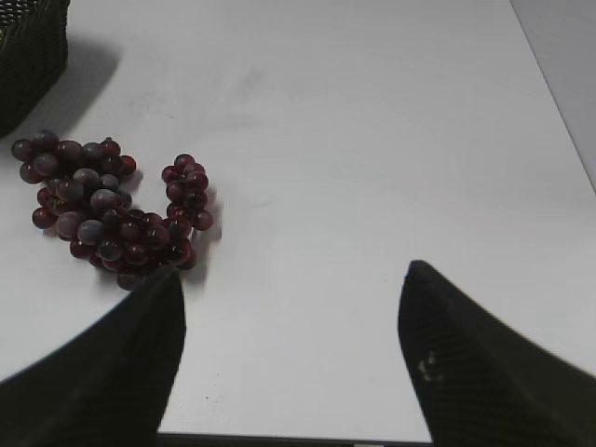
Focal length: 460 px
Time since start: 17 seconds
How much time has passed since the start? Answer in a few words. 17 seconds
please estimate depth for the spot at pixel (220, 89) 0.505 m
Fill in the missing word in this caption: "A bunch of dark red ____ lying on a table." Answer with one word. Grapes
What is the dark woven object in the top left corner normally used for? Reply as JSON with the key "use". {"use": "holding or carrying things"}
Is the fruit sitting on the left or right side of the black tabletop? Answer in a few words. Left side, but the tabletop is white.
